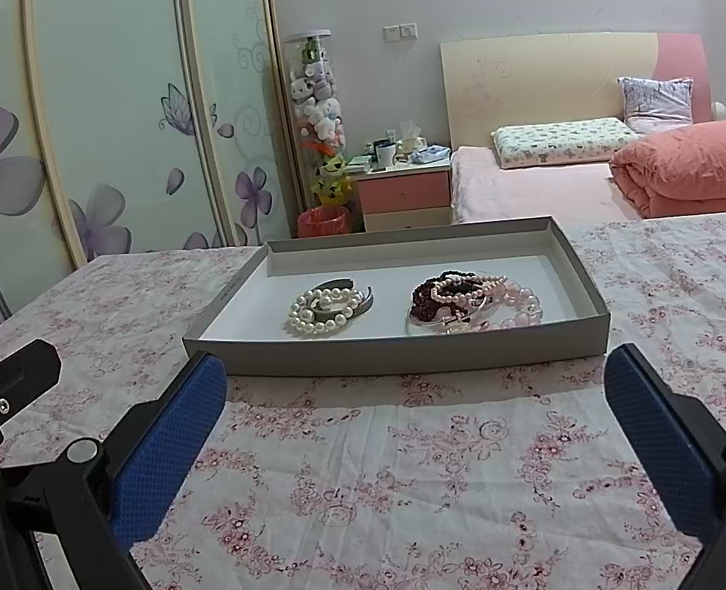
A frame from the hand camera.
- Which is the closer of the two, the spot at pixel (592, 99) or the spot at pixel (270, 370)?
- The spot at pixel (270, 370).
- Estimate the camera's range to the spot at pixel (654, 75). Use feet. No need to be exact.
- 6 feet.
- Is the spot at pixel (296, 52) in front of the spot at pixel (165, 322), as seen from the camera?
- Nope.
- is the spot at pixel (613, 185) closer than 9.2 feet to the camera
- Yep.
